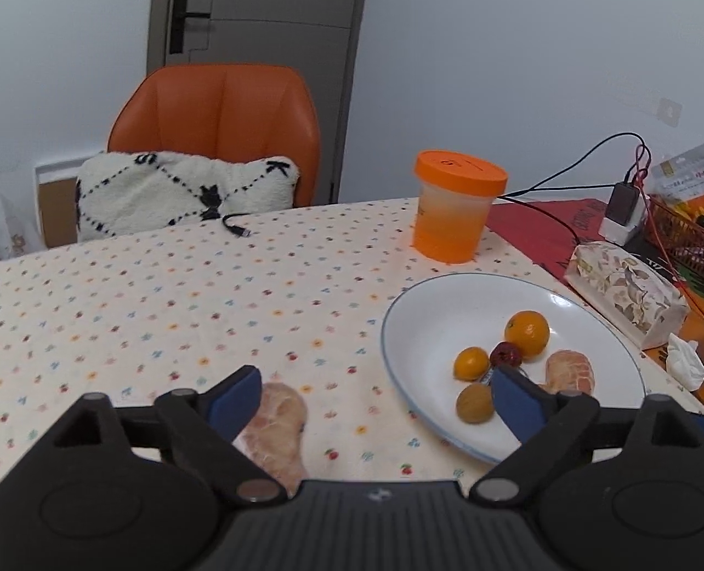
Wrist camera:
Of the orange chair at (217, 128) and the floral tissue box at (625, 290), is the latter farther from the camera? True or false? Answer: false
Of the crumpled tissue at (687, 360) and the surface at (74, 167), is the latter farther from the camera? True or false? Answer: true
Of the orange-lidded jar at (458, 207) and the red basket at (693, 236), is the latter farther from the camera? True or false? Answer: true
Of the surface at (158, 11) and the surface at (692, 296), is the latter farther from the camera? True or false? Answer: false
